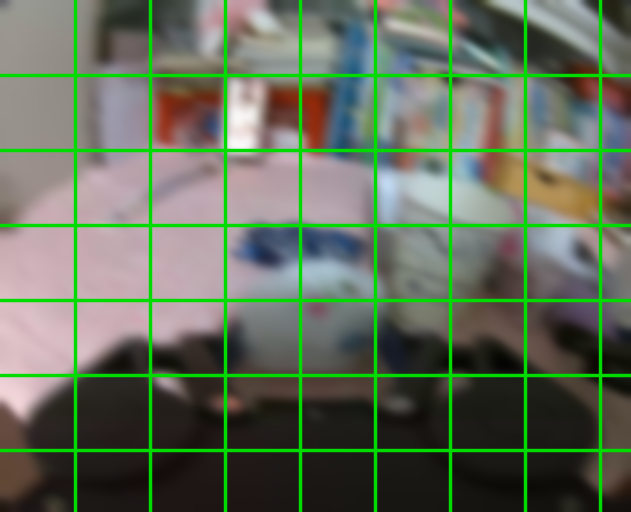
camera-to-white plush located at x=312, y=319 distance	12.1 centimeters
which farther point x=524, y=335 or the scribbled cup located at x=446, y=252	point x=524, y=335
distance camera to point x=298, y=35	44.8 centimeters
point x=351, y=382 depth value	14.0 centimeters
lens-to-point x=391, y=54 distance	46.2 centimeters
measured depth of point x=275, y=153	52.5 centimeters
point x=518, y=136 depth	51.5 centimeters
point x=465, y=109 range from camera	50.0 centimeters
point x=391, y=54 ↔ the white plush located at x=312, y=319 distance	54.6 centimeters
